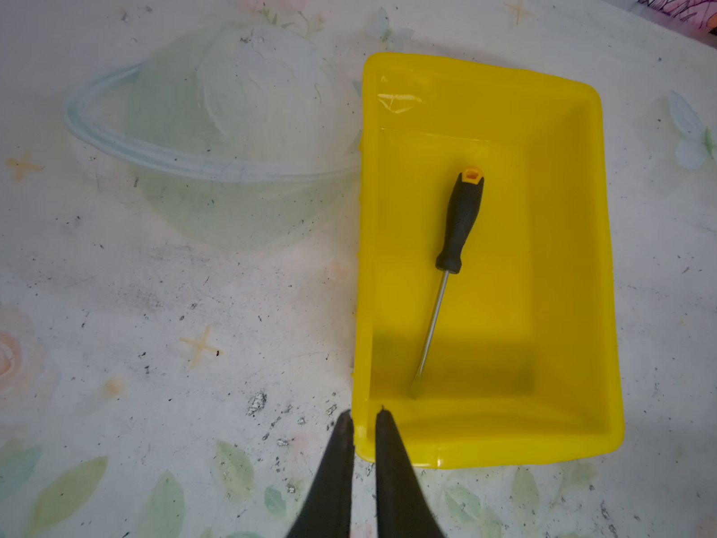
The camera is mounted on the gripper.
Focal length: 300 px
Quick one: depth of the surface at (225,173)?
Somewhere near 25.2 cm.
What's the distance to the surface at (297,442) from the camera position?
24.0 cm or so.
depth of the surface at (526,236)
27.5 cm from the camera.
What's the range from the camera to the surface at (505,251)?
I'd estimate 27.2 cm.
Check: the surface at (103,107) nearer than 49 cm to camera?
Yep.
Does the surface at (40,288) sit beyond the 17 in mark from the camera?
Nope.
